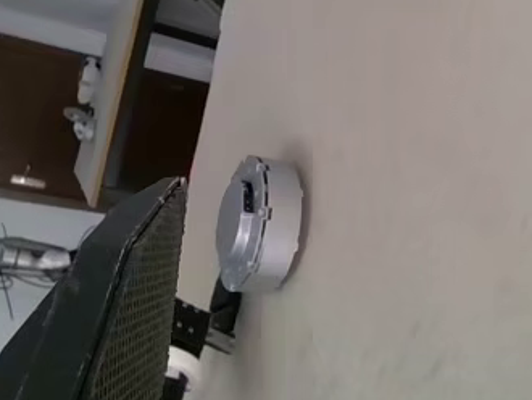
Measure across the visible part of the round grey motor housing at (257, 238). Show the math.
Physical span ≈ 8.6 cm
Edges: (254, 290), (263, 158)
Span in pixels = √((263 - 254)² + (290 - 158)²) = 132 px
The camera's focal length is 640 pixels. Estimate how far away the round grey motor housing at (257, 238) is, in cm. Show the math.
Depth = focal length × physical span / span in pixels = 640 × 8.6 / 132 = 41.7 cm
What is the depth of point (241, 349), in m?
0.460
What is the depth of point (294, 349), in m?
0.375
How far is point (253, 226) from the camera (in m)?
0.407
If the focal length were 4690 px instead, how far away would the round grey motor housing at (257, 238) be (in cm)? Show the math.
Depth = focal length × physical span / span in pixels = 4690 × 8.6 / 132 = 305.6 cm
